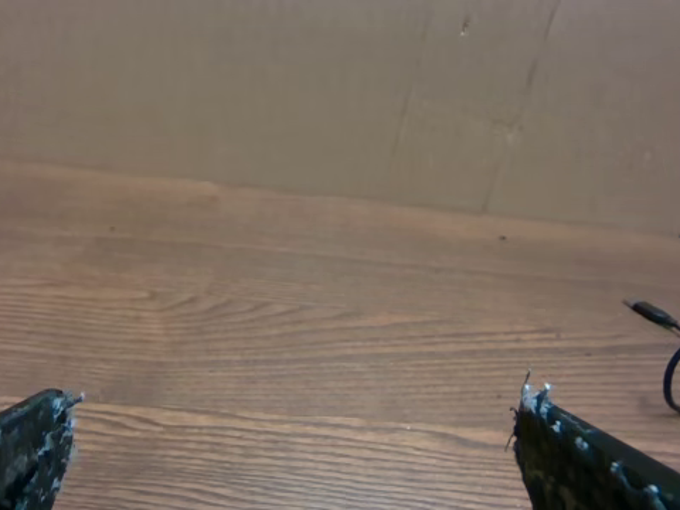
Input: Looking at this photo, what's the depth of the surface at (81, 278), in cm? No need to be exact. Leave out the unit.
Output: 38
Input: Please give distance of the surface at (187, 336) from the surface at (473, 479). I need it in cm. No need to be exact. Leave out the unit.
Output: 22
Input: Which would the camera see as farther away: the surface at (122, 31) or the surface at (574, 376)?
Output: surface at (122, 31)
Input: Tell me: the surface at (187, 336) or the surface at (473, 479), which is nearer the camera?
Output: surface at (473, 479)
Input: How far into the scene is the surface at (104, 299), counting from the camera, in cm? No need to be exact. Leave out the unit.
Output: 36
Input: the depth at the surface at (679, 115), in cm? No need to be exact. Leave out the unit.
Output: 63
